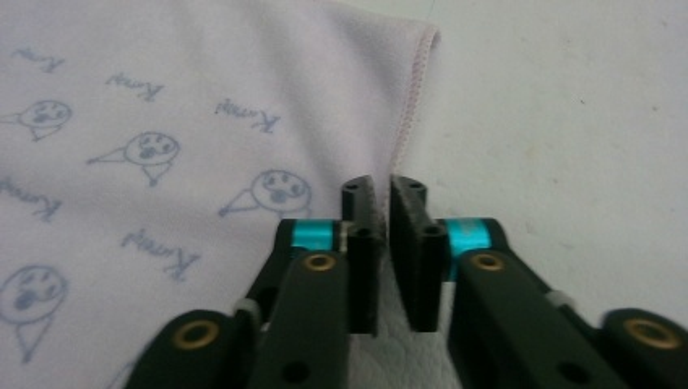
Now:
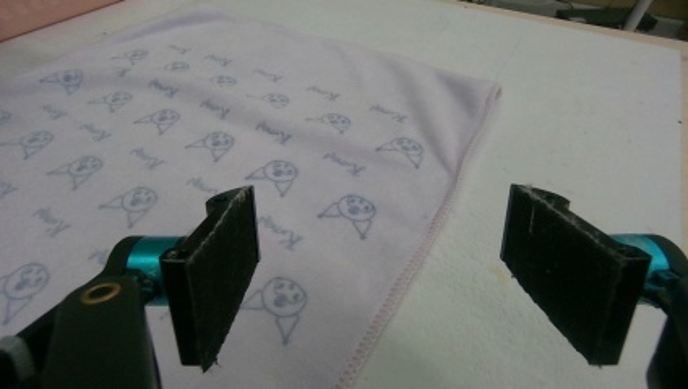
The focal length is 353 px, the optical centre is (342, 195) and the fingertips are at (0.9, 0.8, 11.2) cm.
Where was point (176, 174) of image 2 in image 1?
out of view
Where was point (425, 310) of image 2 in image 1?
out of view
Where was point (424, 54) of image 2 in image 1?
out of view
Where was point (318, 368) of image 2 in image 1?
out of view
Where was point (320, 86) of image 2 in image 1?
[131, 73]
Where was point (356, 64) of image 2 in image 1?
[198, 14]
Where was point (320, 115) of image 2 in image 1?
[124, 142]
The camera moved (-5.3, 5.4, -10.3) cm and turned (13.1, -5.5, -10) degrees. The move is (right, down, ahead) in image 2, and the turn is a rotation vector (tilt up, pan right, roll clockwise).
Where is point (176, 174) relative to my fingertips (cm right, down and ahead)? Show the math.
Match in image 1: out of view, so can't triangulate
Depth by eye: about 21.3 cm
Right of the camera = (x - centre x) * depth / focal length = (176 - 342) * 21.3 / 353 = -10.0 cm
Down from the camera = (y - centre y) * depth / focal length = (174 - 195) * 21.3 / 353 = -1.3 cm
Offset = (right, down, depth) - fingertips = (-10.0, -1.3, 21.3) - (0.9, 0.8, 11.2) = (-10.9, -2.1, 10.1) cm
Between the fingers? no
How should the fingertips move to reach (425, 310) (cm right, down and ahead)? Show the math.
Match in image 1: out of view, so can't triangulate
Depth by eye: about 15.2 cm
Right of the camera = (x - centre x) * depth / focal length = (425 - 342) * 15.2 / 353 = 3.6 cm
Down from the camera = (y - centre y) * depth / focal length = (310 - 195) * 15.2 / 353 = 5.0 cm
Offset = (right, down, depth) - fingertips = (3.6, 5.0, 15.2) - (0.9, 0.8, 11.2) = (2.7, 4.2, 4.0) cm
Between the fingers? no
